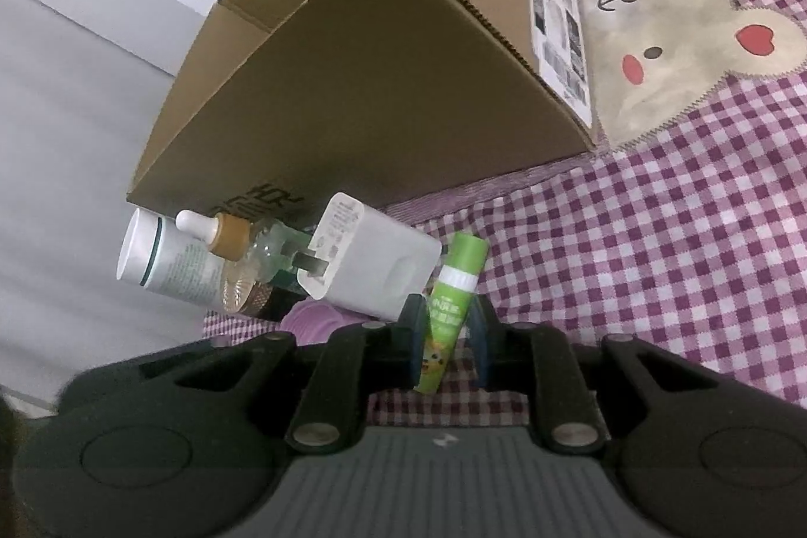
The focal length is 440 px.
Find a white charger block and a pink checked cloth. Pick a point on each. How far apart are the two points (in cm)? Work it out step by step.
White charger block: pixel (379, 260), depth ≈ 17.1 cm
Pink checked cloth: pixel (749, 239), depth ≈ 10.9 cm
Offset across the image ≈ 11.7 cm
Depth offset = 17.1 - 10.9 = 6.2 cm
Straight-line distance = sqrt(offset across the image^2 + depth offset^2) = sqrt(11.7^2 + 6.2^2) = 13.2 cm
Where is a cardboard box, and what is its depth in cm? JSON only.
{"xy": [369, 61], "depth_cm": 12.3}
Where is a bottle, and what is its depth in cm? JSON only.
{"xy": [163, 260], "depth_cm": 23.0}
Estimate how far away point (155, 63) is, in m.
1.043
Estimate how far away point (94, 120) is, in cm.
90.6
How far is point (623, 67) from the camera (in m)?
0.161
